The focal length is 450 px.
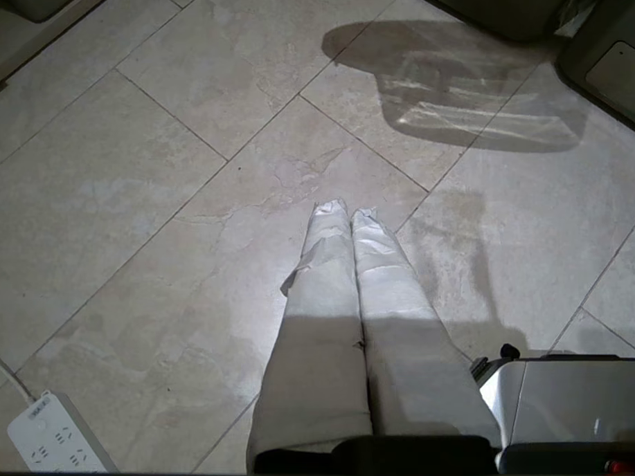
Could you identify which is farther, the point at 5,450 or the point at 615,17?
the point at 615,17

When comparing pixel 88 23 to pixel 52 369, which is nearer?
pixel 52 369

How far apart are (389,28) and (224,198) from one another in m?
0.527

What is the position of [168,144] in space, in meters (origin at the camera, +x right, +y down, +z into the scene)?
(-0.294, -0.184, 0.876)

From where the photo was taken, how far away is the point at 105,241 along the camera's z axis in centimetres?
81.0

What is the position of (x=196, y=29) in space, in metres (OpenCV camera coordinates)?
(-0.264, -0.453, 0.964)

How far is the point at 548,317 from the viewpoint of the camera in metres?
0.798

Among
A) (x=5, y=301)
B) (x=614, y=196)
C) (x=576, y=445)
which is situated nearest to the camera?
(x=576, y=445)

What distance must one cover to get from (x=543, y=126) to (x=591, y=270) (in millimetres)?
305

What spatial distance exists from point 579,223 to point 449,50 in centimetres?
44.6

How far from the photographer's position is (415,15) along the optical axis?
0.993 metres

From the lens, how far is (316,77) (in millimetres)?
937

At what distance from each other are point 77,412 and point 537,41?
1163mm

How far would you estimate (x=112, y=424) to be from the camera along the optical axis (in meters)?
0.720

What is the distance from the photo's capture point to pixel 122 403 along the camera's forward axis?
730 mm

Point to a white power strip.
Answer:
(55, 436)

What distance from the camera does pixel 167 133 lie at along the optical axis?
34.77 inches

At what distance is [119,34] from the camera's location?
37.42 inches
